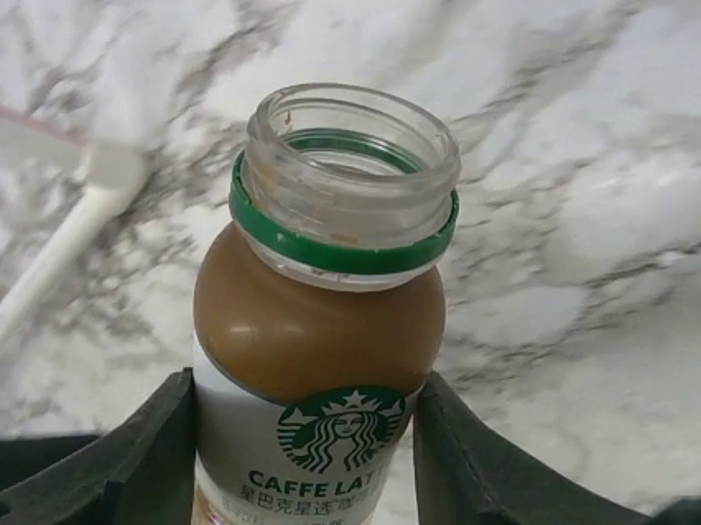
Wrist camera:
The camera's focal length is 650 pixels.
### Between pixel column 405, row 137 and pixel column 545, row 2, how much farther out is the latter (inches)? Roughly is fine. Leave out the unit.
6

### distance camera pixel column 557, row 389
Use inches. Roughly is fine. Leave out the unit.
12

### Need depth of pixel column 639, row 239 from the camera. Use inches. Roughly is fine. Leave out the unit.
11

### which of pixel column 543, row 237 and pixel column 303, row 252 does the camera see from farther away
pixel column 543, row 237

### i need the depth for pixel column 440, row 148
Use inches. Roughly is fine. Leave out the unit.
5

